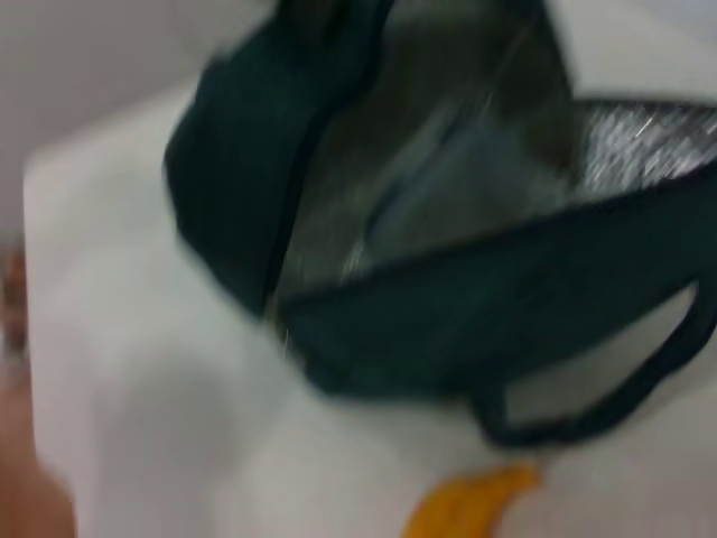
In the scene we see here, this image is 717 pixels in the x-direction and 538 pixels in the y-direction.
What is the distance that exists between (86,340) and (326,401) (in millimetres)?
226

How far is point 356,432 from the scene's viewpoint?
40.1 centimetres

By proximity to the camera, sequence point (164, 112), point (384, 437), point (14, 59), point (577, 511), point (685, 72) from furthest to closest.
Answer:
point (14, 59) > point (164, 112) > point (685, 72) > point (384, 437) > point (577, 511)

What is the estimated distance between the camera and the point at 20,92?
1327mm

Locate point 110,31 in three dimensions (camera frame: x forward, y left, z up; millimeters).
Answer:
(1301, 486, 456)

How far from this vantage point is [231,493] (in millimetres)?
392

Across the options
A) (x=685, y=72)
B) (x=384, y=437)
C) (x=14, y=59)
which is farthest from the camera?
(x=14, y=59)

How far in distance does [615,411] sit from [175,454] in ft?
0.852

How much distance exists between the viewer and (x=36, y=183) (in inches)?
28.15

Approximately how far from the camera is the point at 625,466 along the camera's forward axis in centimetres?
35.0

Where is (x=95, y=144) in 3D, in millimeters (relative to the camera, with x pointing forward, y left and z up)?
(758, 299, 142)

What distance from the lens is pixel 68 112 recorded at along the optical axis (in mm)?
1378

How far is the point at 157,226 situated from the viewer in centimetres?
62.5

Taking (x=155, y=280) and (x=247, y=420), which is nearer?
(x=247, y=420)

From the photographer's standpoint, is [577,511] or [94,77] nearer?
[577,511]

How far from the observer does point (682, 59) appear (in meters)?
0.556

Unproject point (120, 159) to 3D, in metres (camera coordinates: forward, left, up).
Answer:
(0.730, 0.263, 0.120)

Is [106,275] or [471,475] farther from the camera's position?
[106,275]

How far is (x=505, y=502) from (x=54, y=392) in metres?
0.332

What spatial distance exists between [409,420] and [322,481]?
61mm

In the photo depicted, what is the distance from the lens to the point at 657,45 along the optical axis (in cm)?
57.7

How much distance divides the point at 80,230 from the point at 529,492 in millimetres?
489

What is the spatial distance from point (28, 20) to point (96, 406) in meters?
1.030
